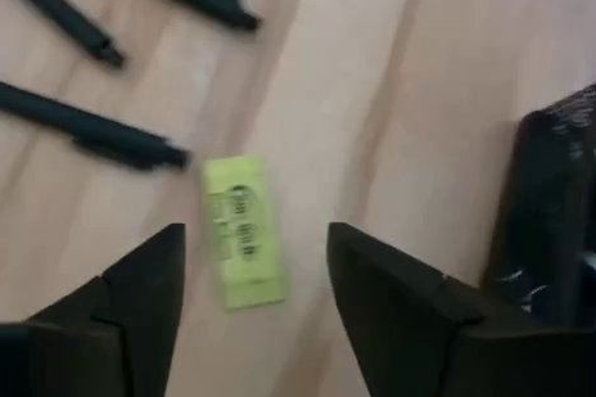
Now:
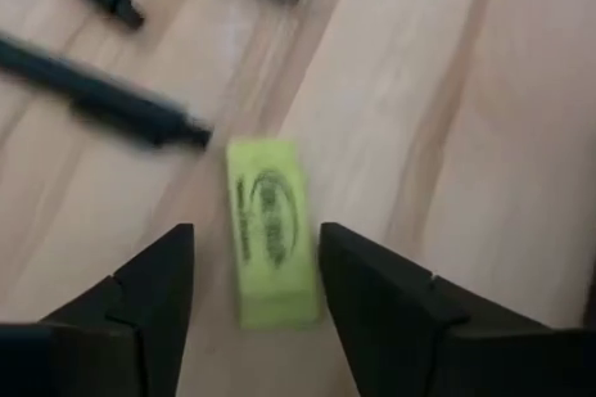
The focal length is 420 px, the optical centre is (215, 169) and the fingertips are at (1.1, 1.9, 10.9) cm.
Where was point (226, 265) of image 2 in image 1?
[208, 260]
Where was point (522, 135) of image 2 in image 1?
[438, 136]
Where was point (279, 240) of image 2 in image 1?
[251, 238]
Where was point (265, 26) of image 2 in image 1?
[228, 57]
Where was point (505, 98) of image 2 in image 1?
[425, 107]
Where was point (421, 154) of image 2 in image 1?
[361, 159]
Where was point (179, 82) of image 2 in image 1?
[160, 111]
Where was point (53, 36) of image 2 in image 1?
[49, 79]
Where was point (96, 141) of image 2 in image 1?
[95, 170]
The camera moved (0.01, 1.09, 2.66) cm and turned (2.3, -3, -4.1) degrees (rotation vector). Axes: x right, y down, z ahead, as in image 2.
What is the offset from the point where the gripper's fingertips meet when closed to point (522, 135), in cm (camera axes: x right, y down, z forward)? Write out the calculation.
Match in image 1: (438, 136)
Lens distortion: small
With the camera's turn undone = (438, 136) rotated by (-2.3, 3, 4.1) degrees = (468, 169)
Parallax in x = 468 - 522 = -54 px
Pixels from centre = 468 - 215 = 253 px
Depth = (focal length · move right - pixels from centre · move ahead) / parallax = (420 · 0.01 - 253 · 2.66) / (-54) = (4.2 - 672.98) / (-54) = -668.78 / (-54) = 12.4 cm
Right of the camera = (x - centre x) · depth / focal length = (522 - 215) · 12.4 / 420 = 9.1 cm
Down from the camera = (y - centre y) · depth / focal length = (135 - 169) · 12.4 / 420 = -1.0 cm
From the fingertips = (right, down, depth) - fingertips = (9.1, -1.0, 12.4) - (1.1, 1.9, 10.9) = (8.0, -2.9, 1.5) cm
Is that point where the fingertips would close? no
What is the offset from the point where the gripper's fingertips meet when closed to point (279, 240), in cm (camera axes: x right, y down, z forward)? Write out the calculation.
Match in image 1: (251, 238)
Lens distortion: small
With the camera's turn undone = (251, 238) rotated by (-2.3, 3, 4.1) degrees = (268, 259)
Parallax in y = 259 - 240 = 19 px
Pixels from centre = 259 - 169 = 90 px
Depth = (focal length · move down - pixels from centre · move ahead) / parallax = (420 · 1.09 - 90 · 2.66) / 19 = (457.8 - 239.4) / 19 = 218.4 / 19 = 11.5 cm
Right of the camera = (x - centre x) · depth / focal length = (279 - 215) · 11.5 / 420 = 1.8 cm
Down from the camera = (y - centre y) · depth / focal length = (240 - 169) · 11.5 / 420 = 1.9 cm
From the fingertips = (right, down, depth) - fingertips = (1.8, 1.9, 11.5) - (1.1, 1.9, 10.9) = (0.7, 0.0, 0.6) cm
Is that point where the fingertips would close? maybe
